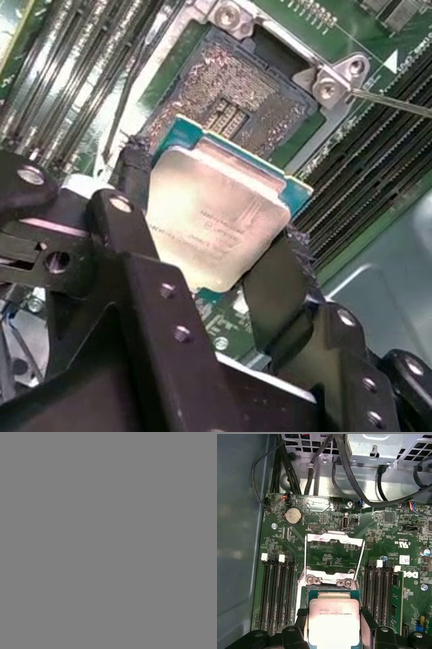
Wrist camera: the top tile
**Let me know the depth of the spot at <335, 298>.
[1] 45cm [2] 83cm [3] 24cm**
3

**For this image, determine the depth of the spot at <312, 245>.
[1] 40cm [2] 14cm [3] 24cm [4] 8cm**
3

**Tell me which of the spot at <307, 325> and the small square silvery-topped cpu at pixel <225, 206> sits nearer to the lens.
[1] the spot at <307, 325> [2] the small square silvery-topped cpu at pixel <225, 206>**
1

**Need depth of the spot at <379, 38> from the camera.
[1] 30cm [2] 19cm**
2

